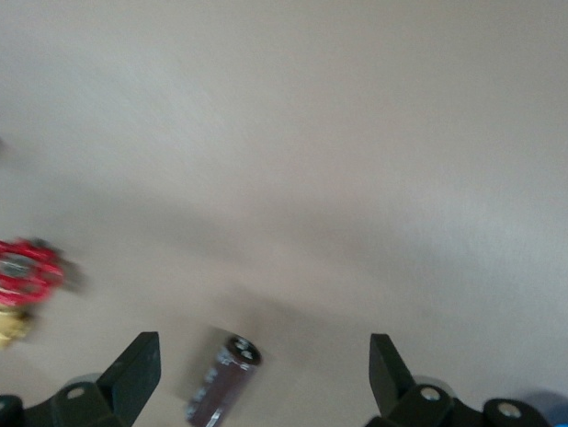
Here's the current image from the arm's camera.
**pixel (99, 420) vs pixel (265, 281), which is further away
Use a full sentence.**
Looking at pixel (99, 420) and pixel (265, 281), the one further back is pixel (265, 281).

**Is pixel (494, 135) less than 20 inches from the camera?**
yes

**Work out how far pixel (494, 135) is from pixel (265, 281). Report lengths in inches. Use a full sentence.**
The actual distance between pixel (494, 135) and pixel (265, 281) is close to 7.6 inches.

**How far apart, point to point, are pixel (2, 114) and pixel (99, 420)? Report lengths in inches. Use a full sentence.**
The vector from pixel (2, 114) to pixel (99, 420) has a length of 9.7 inches.

